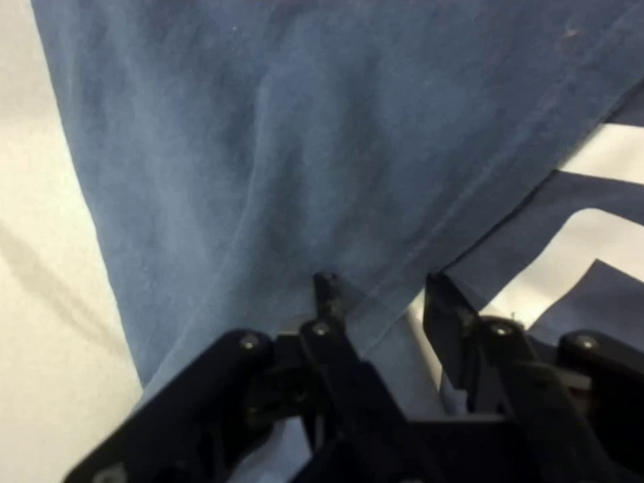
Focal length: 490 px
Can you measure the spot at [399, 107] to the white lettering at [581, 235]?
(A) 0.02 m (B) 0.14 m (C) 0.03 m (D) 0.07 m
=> D
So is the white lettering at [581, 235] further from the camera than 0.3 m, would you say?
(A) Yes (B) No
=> B
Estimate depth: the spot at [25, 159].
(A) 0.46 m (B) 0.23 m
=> B
